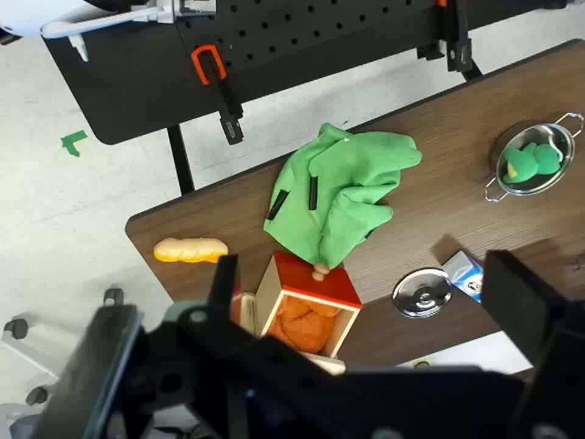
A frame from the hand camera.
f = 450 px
The green cloth at (356, 162) width? Roughly is fine. Say it as you would aloud.
sixteen centimetres
Q: distance between the metal pot at (543, 133) and the green cloth at (356, 162)? Roughly is fine. Say it as you would aloud.
twenty-five centimetres
